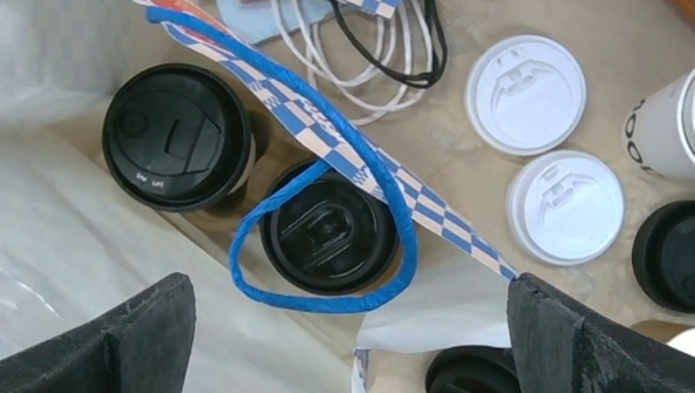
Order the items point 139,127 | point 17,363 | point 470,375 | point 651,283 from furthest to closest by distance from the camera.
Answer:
point 651,283, point 470,375, point 139,127, point 17,363

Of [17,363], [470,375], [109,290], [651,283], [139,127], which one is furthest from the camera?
[651,283]

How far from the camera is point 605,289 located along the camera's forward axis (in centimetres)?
47.0

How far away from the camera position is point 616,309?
1.542 feet

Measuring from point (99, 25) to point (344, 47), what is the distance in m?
0.20

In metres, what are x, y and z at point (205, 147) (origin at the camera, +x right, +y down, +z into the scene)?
(-0.082, -0.028, 0.348)

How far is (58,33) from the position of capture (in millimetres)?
290

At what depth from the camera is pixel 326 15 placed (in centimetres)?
46.8

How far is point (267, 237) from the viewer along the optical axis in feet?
1.20

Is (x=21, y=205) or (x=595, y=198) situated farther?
(x=595, y=198)

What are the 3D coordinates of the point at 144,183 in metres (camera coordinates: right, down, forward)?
(-0.118, -0.007, 0.350)

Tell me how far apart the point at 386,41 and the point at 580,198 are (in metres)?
0.19

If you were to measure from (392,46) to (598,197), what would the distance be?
0.20m

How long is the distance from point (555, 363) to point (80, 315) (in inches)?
8.96

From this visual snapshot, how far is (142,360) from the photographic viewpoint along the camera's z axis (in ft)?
0.36

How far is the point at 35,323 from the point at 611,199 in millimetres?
393

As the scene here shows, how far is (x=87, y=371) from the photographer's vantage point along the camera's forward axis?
0.294 feet

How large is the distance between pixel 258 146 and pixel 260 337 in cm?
14.2

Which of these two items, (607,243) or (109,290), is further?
(607,243)

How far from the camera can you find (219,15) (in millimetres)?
476

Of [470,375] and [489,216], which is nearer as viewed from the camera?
[470,375]

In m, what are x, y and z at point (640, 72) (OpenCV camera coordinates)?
(0.232, -0.098, 0.470)

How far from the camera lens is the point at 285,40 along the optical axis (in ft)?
1.50
